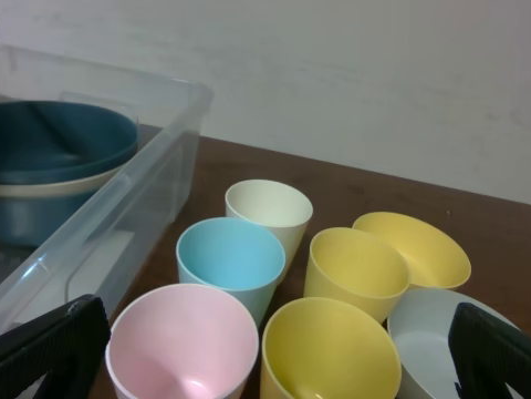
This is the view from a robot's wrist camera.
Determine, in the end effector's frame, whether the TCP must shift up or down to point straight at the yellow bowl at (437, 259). down
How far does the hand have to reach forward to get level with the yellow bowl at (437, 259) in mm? 257
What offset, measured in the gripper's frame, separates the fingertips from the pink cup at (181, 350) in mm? left: 61, down: 120, forward: 102
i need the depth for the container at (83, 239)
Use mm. 173
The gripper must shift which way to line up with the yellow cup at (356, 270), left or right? right
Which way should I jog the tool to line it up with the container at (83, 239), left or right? left
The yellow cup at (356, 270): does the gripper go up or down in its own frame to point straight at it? down
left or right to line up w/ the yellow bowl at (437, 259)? right
